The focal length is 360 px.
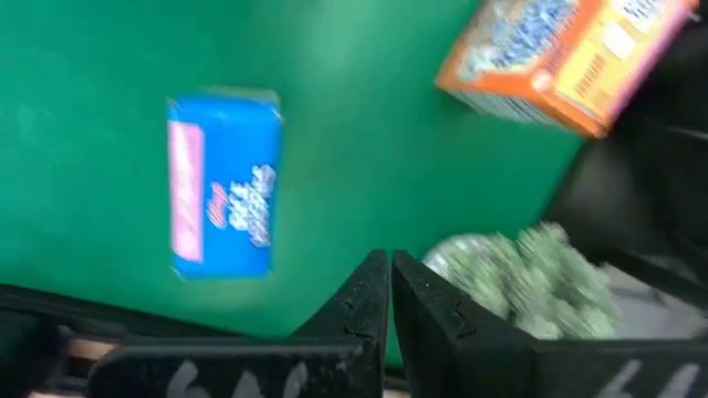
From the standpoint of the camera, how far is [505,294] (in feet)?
0.722

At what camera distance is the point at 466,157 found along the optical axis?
301mm

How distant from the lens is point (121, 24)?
0.706ft

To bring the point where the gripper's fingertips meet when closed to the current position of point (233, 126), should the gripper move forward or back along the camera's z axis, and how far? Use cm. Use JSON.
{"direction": "forward", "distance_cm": 1.9}

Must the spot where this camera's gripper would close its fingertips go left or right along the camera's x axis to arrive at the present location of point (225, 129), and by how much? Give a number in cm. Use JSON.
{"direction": "left", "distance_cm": 5.7}

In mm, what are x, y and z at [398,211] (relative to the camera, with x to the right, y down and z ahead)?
(35, 8, 305)

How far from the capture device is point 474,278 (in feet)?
0.738

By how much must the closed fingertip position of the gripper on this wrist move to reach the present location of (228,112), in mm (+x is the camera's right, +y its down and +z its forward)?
(-56, -51, 18)

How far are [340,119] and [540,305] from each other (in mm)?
181

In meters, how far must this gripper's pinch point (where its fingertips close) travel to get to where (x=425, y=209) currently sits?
0.206

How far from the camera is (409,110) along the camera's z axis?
10.83 inches

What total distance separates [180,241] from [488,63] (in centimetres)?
18.5

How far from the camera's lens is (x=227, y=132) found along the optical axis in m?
0.129

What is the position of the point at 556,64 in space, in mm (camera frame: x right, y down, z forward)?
(89, -62, 159)

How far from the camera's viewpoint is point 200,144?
0.421ft

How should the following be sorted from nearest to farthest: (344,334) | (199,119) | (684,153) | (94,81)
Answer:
1. (344,334)
2. (199,119)
3. (94,81)
4. (684,153)

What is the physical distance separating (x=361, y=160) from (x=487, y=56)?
11.5 cm

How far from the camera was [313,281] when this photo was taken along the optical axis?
0.311 metres

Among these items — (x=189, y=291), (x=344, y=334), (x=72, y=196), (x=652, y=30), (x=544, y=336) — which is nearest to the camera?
(x=344, y=334)

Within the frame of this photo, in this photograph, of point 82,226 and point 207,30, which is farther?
point 82,226

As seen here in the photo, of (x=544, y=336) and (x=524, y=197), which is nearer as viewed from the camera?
(x=544, y=336)

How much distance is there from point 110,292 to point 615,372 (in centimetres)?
32.6

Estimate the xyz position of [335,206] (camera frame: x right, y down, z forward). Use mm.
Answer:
(-17, 3, 290)

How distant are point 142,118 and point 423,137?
7.93 inches

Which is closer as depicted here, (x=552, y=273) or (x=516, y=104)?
(x=516, y=104)

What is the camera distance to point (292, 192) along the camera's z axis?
0.913 ft

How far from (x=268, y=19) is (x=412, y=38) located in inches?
3.95
